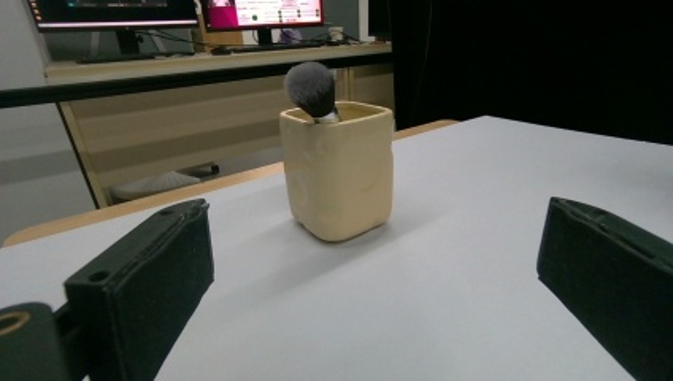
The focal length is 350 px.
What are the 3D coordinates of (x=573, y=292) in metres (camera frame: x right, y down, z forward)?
(0.055, 0.024, 0.080)

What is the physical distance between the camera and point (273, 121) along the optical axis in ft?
5.287

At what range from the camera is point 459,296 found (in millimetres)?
246

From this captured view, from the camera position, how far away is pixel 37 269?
1.003 feet

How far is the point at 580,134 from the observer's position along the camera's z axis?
0.582 meters

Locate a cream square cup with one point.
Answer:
[338, 170]

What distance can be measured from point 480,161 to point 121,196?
1849 millimetres

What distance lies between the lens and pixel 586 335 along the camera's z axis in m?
0.208

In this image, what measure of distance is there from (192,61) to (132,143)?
1.281 feet

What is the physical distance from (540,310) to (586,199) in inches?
8.06

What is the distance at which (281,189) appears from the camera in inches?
17.22

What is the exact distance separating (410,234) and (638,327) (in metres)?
0.260

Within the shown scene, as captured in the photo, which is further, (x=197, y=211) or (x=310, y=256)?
(x=310, y=256)

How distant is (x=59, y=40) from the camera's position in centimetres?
164.4

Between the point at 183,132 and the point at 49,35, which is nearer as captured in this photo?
the point at 183,132

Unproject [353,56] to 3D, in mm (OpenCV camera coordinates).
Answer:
(64, -532, 1365)

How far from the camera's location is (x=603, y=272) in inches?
2.79

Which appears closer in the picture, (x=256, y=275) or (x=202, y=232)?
(x=202, y=232)
